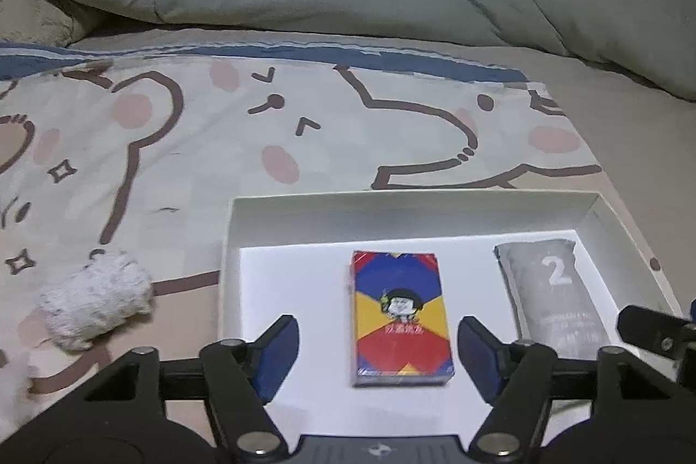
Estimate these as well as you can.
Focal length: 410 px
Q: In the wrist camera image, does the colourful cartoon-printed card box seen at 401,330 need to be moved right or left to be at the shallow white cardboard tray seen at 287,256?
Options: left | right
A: left
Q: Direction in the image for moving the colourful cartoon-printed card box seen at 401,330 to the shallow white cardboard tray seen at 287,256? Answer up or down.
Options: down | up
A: up
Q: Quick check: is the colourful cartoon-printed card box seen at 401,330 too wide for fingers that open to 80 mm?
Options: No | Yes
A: No
